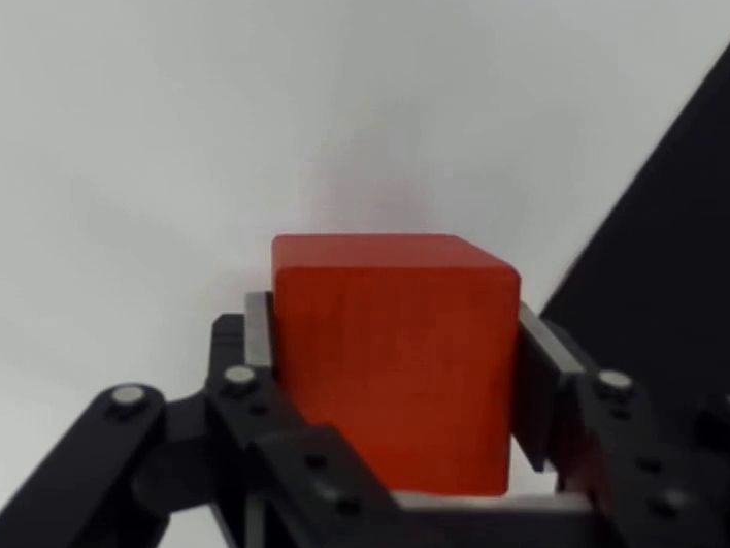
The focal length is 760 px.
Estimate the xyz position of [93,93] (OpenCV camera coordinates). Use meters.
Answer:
(-0.085, -0.056, 0.225)

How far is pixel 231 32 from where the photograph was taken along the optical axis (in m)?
0.224

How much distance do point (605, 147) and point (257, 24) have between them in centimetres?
11.0

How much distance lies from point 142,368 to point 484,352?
0.424 feet

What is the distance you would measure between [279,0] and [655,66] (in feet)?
0.362

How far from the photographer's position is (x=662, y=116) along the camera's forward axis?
0.233 m

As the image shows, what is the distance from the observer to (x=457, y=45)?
0.227 meters

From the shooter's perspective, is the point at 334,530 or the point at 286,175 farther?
the point at 286,175

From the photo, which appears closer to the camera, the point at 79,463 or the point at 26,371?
the point at 79,463

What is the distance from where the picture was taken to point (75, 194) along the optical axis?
0.232 metres

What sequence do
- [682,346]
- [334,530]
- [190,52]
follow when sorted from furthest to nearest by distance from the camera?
[682,346] → [190,52] → [334,530]

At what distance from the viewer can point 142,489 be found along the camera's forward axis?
112 mm

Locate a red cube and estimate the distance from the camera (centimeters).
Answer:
(395, 371), 16.1 centimeters

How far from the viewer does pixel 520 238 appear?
24.0cm

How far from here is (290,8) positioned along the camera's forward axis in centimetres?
22.3

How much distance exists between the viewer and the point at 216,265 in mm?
238

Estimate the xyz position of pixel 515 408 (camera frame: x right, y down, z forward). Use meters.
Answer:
(0.031, 0.028, 0.167)

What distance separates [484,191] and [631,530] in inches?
6.13
